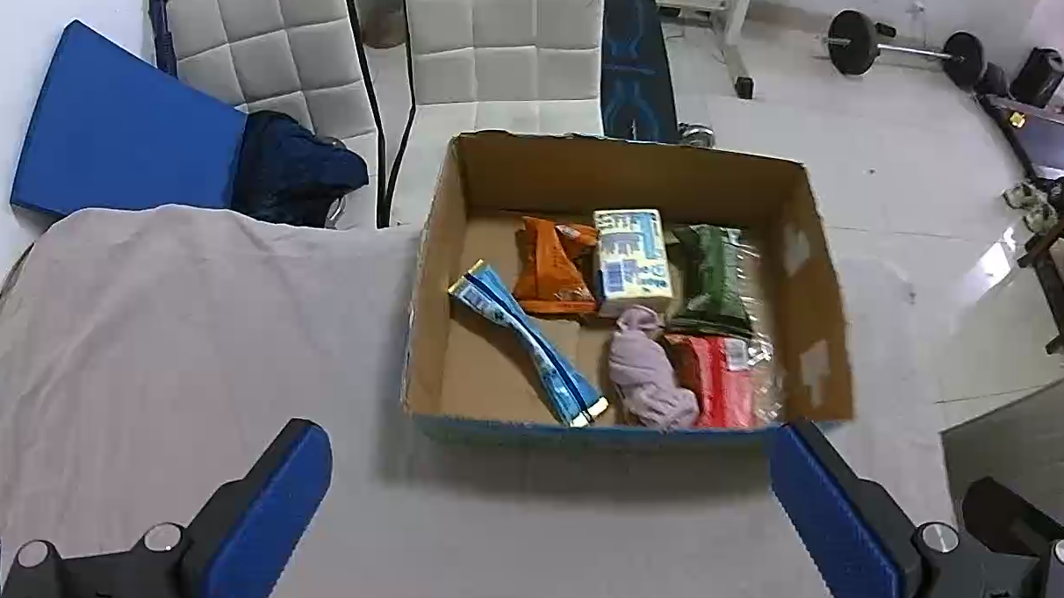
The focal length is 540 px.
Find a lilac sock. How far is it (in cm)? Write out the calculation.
Pixel: (645, 371)
Edges: (613, 388), (669, 362)
Size in the image = √((669 − 613)² + (388 − 362)²) = 62 px
True size ≈ 5.1 cm
Distance from the camera = focal length × true size / size in the image = 540 × 5.1 / 62 = 44.4 cm
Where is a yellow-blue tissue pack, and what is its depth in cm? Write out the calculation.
Pixel: (632, 257)
Edges: (596, 263), (667, 257)
Size in the image = √((667 − 596)² + (263 − 257)²) = 71 px
True size ≈ 6.5 cm
Distance from the camera = focal length × true size / size in the image = 540 × 6.5 / 71 = 49.4 cm
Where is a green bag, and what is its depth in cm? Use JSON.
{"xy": [711, 275], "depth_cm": 46.1}
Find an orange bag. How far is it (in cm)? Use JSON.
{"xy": [553, 266], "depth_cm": 46.5}
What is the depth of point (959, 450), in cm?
63.6
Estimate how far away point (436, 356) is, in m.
0.433
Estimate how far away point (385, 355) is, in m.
0.461
